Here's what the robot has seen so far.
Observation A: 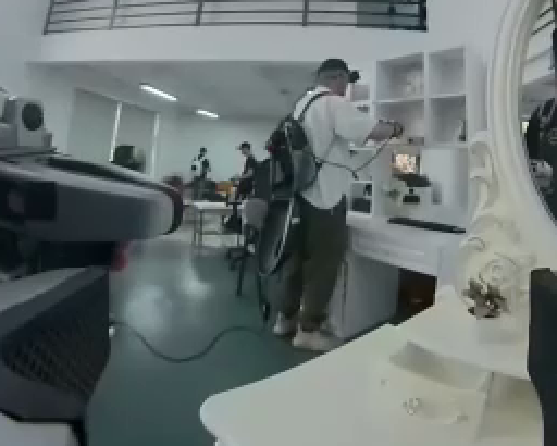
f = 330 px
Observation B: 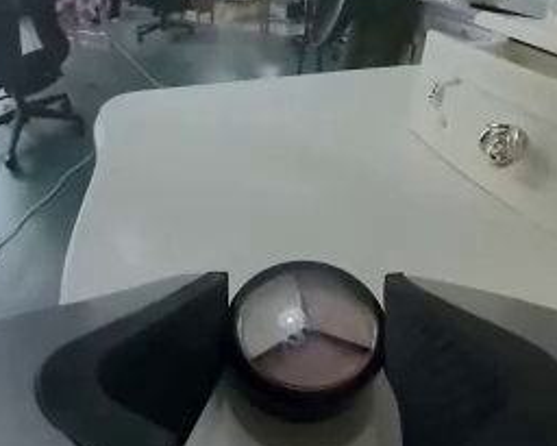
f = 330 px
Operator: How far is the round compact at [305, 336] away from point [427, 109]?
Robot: roughly 0.17 metres
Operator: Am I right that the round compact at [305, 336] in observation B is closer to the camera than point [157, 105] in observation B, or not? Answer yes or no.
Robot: yes
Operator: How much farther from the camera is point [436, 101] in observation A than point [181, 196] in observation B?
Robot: 1.61 metres
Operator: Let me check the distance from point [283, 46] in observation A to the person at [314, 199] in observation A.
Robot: roughly 2.52 metres
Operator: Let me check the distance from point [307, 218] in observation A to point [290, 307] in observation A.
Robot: roughly 0.60 metres
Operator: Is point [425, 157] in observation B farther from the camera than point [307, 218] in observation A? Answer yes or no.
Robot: no
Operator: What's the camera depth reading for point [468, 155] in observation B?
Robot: roughly 0.18 metres
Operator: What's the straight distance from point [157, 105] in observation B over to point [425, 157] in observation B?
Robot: roughly 0.21 metres
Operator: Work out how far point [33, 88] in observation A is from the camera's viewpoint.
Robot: roughly 4.18 metres
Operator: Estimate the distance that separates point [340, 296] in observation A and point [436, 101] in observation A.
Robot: roughly 1.40 metres
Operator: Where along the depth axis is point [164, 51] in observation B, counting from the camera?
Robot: roughly 2.68 metres
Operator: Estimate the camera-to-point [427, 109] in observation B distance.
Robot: roughly 0.20 metres
